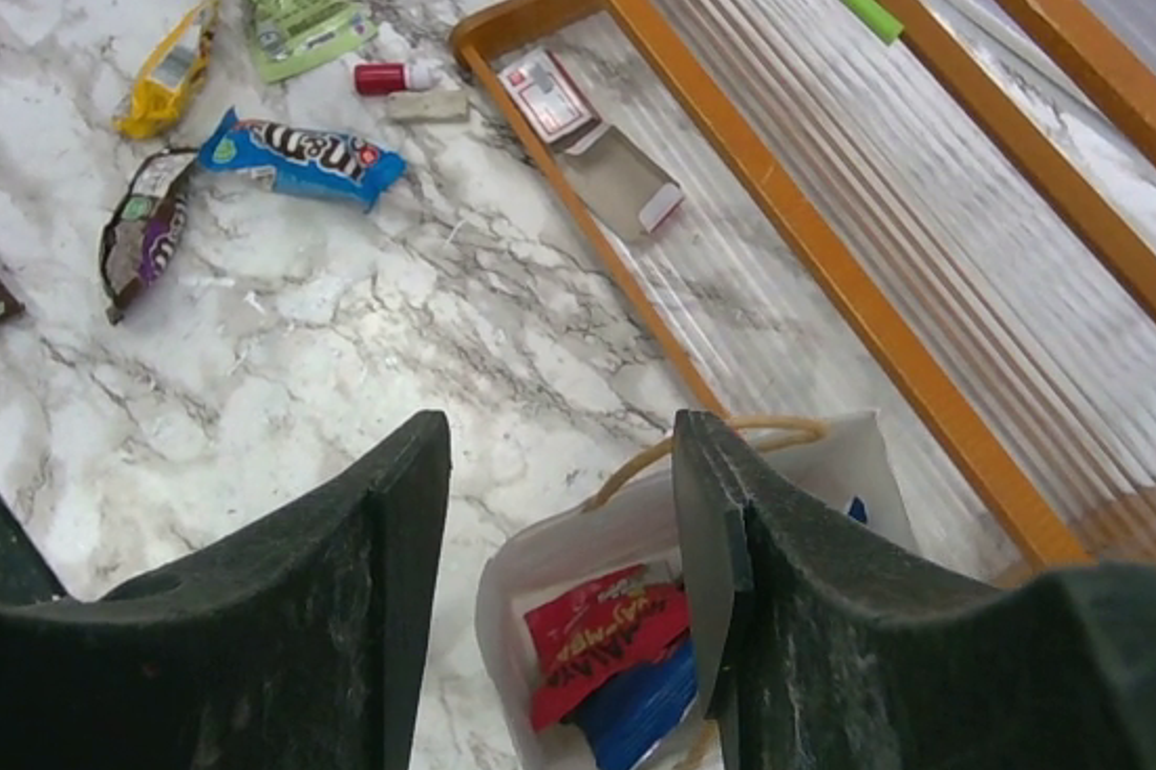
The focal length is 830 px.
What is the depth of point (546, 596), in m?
0.459
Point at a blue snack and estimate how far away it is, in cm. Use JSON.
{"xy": [298, 162], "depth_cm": 51.5}
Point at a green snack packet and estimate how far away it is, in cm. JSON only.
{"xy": [305, 26], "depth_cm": 58.7}
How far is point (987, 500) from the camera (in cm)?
33.9
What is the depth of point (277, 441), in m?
0.485
